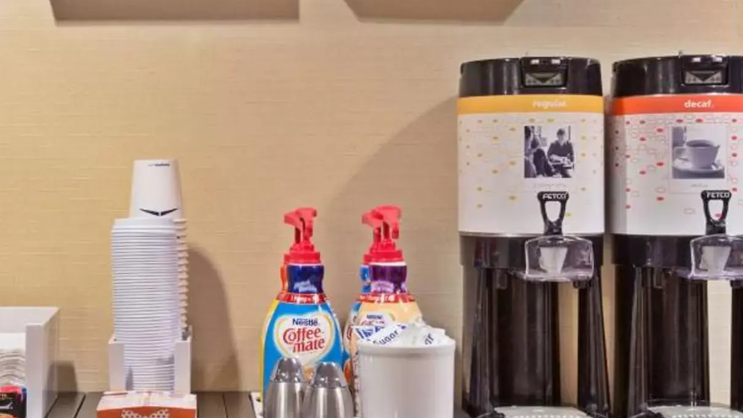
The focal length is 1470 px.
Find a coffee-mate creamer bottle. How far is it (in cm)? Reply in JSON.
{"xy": [301, 305], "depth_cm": 202.8}
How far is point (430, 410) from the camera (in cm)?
192.4
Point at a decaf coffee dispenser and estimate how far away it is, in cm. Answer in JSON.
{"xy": [685, 246], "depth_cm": 205.9}
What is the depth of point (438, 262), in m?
2.302
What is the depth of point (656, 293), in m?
2.160
